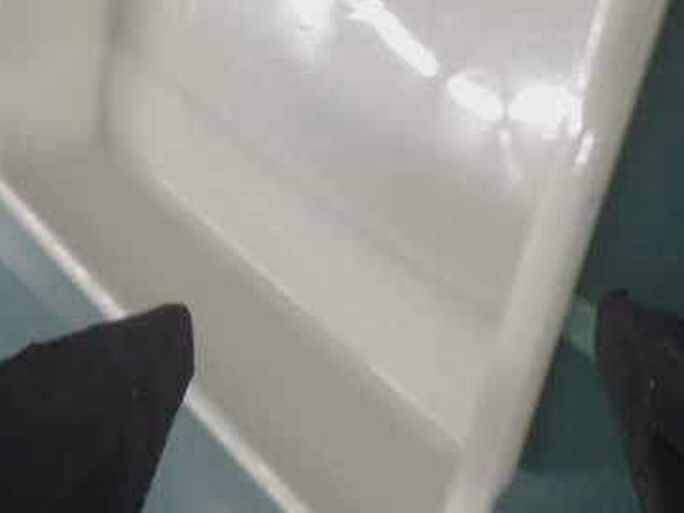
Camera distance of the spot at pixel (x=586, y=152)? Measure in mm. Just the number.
238

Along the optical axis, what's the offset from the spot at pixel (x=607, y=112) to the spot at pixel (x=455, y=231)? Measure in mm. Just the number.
66

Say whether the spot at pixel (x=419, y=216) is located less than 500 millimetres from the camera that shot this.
Yes.

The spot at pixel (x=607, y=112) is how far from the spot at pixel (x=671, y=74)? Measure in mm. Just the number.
20

